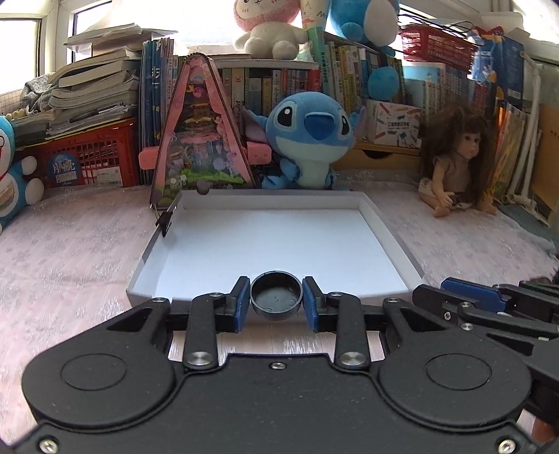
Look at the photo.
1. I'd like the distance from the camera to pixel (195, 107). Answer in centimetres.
About 35.5 centimetres.
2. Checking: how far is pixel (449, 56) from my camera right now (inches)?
About 18.0 inches.
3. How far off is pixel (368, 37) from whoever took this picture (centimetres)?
About 45.6 centimetres.
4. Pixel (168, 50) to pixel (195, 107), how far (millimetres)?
About 159 millimetres.
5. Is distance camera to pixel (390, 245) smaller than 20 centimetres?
No.
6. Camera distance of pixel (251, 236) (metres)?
About 0.352 metres.
